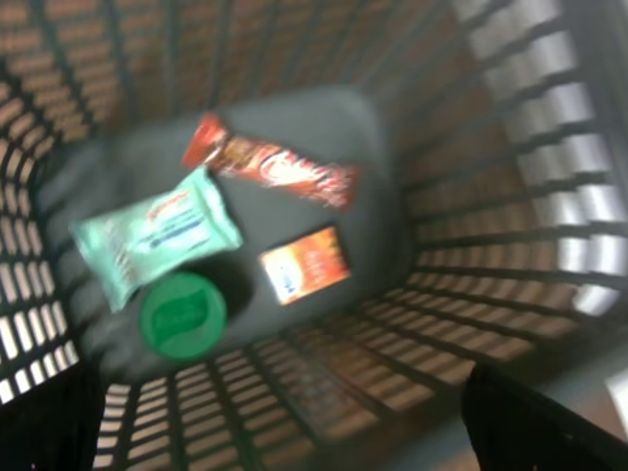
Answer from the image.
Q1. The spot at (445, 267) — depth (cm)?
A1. 42.0 centimeters

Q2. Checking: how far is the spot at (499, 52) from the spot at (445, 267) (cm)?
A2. 19.3 centimeters

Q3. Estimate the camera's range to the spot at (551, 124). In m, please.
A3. 0.302 meters

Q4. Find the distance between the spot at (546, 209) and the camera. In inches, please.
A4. 12.8 inches

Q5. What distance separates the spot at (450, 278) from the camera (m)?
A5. 0.406 meters

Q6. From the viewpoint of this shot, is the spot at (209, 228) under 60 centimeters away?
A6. Yes

